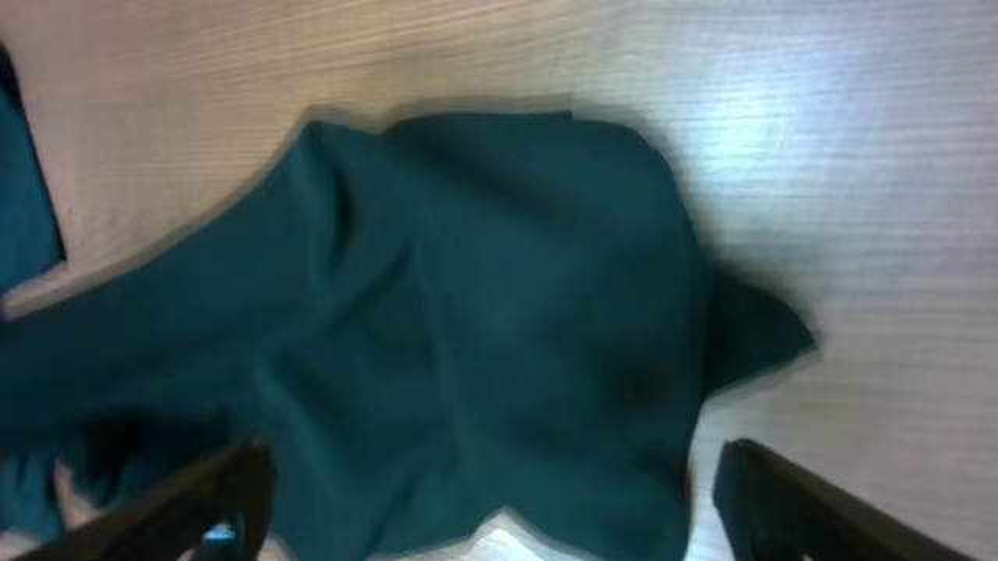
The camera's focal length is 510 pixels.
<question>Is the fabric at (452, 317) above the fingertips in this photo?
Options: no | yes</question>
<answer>yes</answer>
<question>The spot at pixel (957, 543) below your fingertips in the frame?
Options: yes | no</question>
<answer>yes</answer>
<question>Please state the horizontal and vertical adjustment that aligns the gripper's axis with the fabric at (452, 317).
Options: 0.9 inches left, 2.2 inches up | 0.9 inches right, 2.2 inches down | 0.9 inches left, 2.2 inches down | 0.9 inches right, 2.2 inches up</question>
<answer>0.9 inches left, 2.2 inches down</answer>
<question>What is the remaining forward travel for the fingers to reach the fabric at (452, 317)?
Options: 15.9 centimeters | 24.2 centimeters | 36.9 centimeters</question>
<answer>15.9 centimeters</answer>
